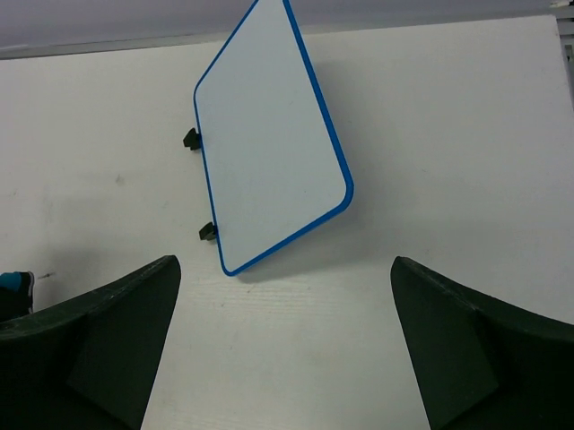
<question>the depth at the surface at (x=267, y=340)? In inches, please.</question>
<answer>16.2 inches</answer>
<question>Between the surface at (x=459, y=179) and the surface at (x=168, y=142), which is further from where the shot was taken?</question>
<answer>the surface at (x=168, y=142)</answer>
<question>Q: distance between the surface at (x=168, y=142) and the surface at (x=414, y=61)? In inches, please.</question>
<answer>15.1 inches</answer>
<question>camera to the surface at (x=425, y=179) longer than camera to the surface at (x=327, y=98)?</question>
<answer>no</answer>
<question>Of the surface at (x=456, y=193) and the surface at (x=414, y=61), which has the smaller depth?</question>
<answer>the surface at (x=456, y=193)</answer>
